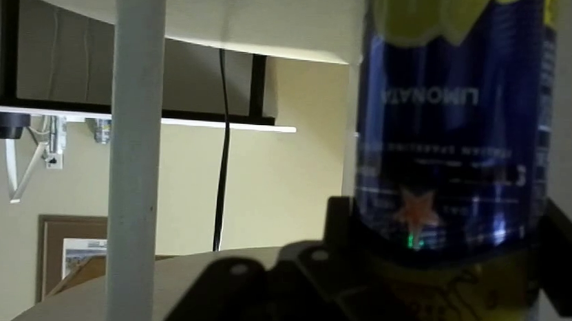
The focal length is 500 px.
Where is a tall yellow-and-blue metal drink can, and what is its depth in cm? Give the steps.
Location: (456, 92)
Edges: (357, 120), (551, 131)
Size in pixels = √((551 − 357)² + (131 − 120)²) = 194 px
Physical size ≈ 5.4 cm
Depth = focal length × physical size ÷ size in pixels = 500 × 5.4 ÷ 194 = 13.9 cm
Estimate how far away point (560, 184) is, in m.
0.225
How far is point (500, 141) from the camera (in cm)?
13.2
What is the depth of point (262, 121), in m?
1.906
